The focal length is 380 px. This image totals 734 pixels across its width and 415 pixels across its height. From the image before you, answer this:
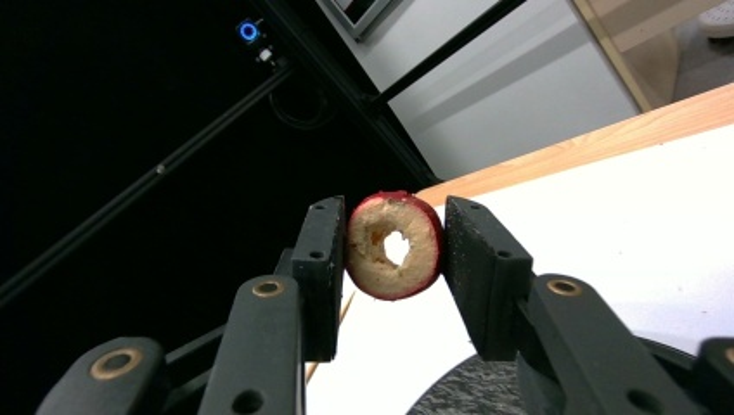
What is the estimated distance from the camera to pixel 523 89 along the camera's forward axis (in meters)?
1.427

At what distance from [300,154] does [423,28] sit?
713mm

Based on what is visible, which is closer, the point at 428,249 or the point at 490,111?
the point at 428,249

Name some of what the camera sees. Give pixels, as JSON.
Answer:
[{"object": "round fruit slice", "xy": [393, 248]}]

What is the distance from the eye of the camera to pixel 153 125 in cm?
126.0

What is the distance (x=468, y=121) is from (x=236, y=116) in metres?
0.973

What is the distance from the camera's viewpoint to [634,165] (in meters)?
0.296

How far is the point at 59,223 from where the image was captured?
1.101m

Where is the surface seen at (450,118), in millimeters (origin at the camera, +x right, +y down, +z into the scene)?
(388, -406, 1697)

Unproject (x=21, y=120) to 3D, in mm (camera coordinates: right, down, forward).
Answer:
(-996, -256, 1082)

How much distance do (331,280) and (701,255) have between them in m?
0.232

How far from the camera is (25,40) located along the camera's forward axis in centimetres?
110.3

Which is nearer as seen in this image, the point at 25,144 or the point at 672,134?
the point at 672,134

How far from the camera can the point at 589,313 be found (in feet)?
0.204

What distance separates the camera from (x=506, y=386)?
0.211 metres

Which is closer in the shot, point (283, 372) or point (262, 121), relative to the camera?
point (283, 372)

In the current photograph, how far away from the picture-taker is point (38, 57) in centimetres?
111.5

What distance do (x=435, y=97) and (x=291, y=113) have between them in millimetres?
640
